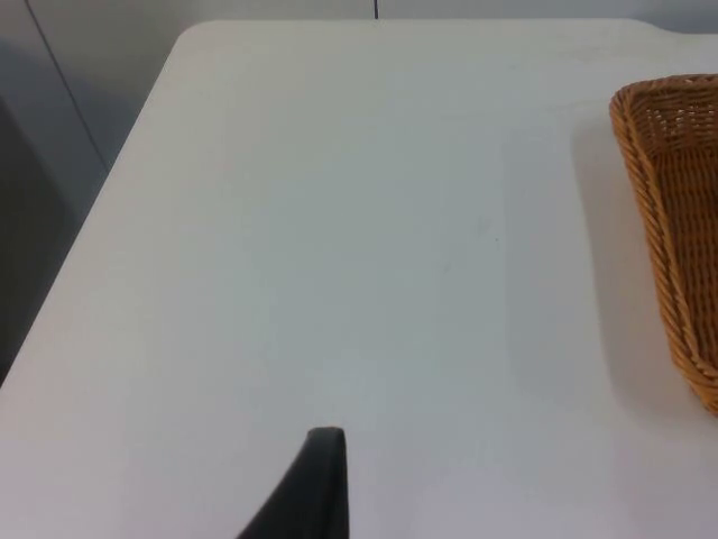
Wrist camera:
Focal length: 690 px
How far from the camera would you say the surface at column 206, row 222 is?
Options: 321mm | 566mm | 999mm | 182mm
566mm
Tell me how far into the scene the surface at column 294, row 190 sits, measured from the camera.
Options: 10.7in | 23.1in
23.1in
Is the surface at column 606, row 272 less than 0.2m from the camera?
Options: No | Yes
No
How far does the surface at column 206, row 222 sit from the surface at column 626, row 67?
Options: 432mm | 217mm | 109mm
432mm
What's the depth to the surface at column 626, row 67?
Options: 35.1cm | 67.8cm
67.8cm
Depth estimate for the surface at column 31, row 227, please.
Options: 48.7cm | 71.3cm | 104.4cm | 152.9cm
104.4cm
